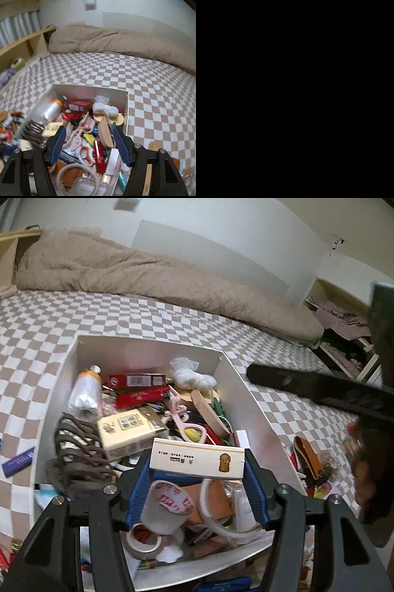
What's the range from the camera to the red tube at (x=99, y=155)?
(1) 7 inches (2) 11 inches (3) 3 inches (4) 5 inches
1
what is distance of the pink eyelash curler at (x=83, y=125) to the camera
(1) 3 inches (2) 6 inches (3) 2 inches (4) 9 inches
4
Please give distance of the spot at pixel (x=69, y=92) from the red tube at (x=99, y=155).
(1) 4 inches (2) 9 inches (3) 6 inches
2
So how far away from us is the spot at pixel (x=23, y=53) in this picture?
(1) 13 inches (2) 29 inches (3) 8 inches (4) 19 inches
2
